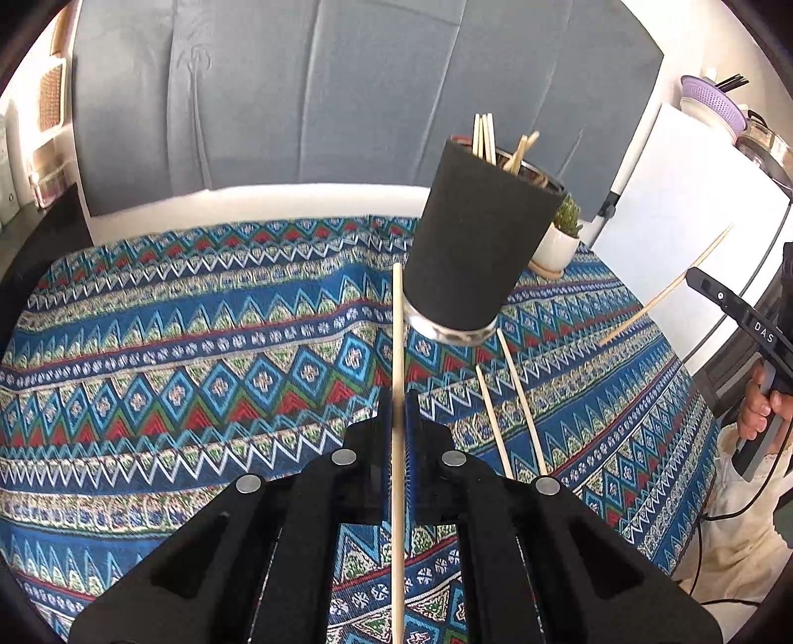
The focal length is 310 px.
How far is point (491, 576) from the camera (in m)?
0.04
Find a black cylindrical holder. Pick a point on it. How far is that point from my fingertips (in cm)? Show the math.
Where the fingertips would meet: at (395, 403), depth ≈ 13.1 cm
Black cylindrical holder: at (471, 257), depth ≈ 22.7 cm
Forward = object depth - fingertip depth = 22.7 - 13.1 = 9.6 cm
Right of the fingertips ≈ 5.8 cm
Down from the fingertips ≈ -8.6 cm
Total distance = sqrt(forward^2 + right^2 + down^2) = sqrt(9.6^2 + 5.8^2 + (-8.6)^2) = 14.1 cm
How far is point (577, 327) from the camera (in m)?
0.35
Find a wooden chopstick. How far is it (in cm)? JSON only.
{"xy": [397, 347], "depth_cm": 14.6}
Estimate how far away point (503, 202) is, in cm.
18.9
